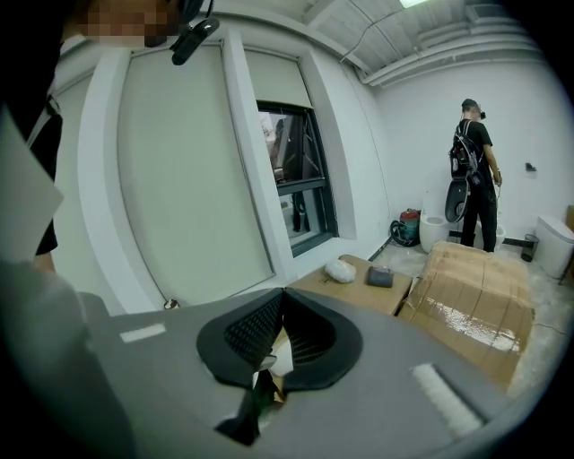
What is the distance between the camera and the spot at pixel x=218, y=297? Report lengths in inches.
32.5
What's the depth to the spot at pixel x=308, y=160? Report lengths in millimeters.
1395
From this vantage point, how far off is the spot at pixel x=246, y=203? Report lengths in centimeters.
88.5
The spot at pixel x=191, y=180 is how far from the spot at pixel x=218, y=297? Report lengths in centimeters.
78.5
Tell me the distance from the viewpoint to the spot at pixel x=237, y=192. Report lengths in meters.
0.847
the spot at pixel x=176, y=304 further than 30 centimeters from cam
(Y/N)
Y.
